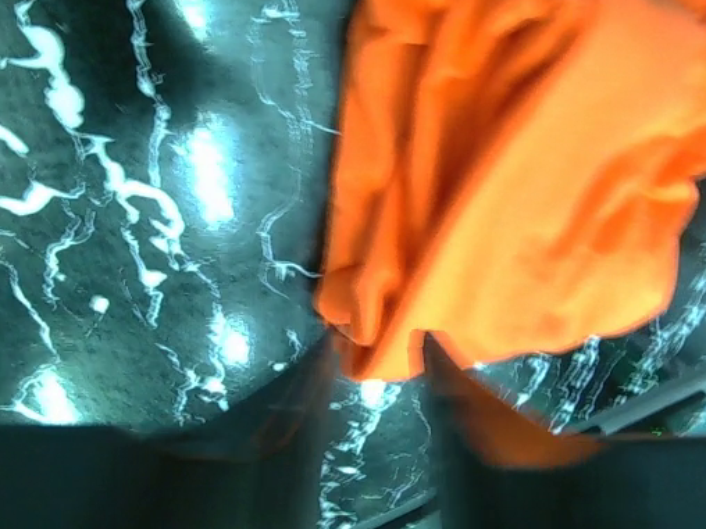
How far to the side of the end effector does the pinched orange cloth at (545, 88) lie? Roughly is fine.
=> 0.05 metres right.
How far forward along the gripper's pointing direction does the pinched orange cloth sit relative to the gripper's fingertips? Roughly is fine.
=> Approx. 0.08 metres.
